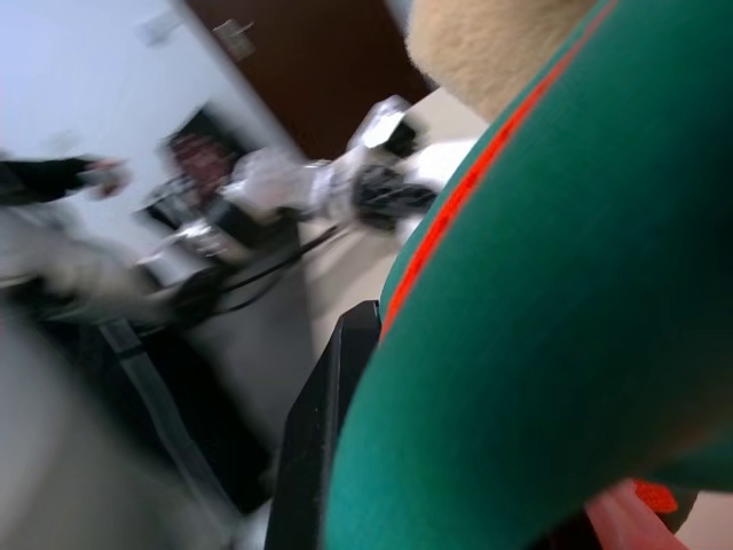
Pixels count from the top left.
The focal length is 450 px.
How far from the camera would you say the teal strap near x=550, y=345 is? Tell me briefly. 5.2 cm.
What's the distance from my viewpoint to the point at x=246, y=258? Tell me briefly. 44.4 cm from the camera.
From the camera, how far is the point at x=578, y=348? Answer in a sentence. It's roughly 5.2 cm from the lens.
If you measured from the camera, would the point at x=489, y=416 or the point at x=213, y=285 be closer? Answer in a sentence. That's the point at x=489, y=416.
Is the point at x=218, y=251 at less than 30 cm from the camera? no
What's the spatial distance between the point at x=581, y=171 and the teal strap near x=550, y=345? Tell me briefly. Approximately 2.0 cm.
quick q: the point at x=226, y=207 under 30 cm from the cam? no
